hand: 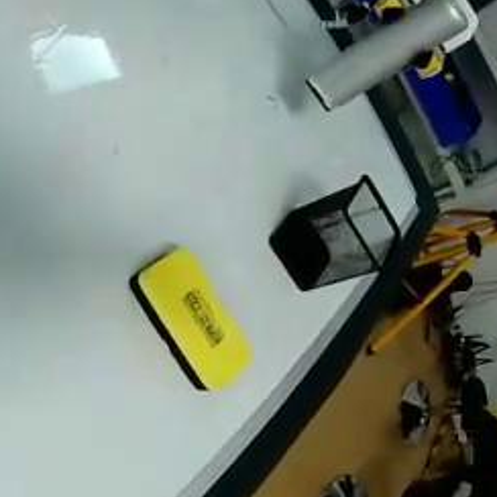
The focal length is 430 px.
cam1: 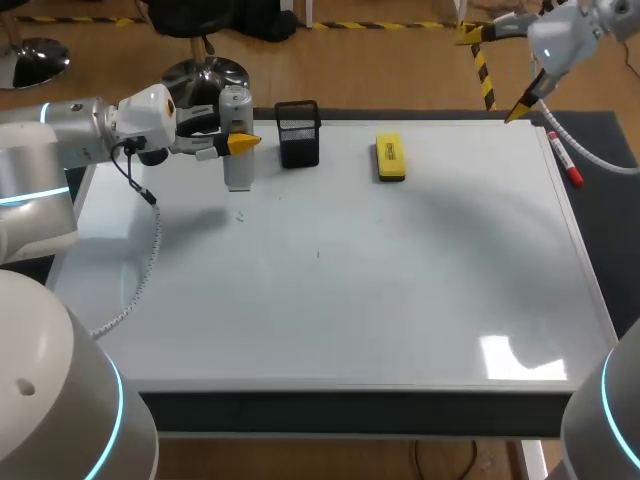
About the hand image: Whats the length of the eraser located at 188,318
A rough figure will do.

It comes to about 0.11 m.

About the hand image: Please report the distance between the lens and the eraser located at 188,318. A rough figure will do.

The eraser located at 188,318 sits about 0.31 m away.

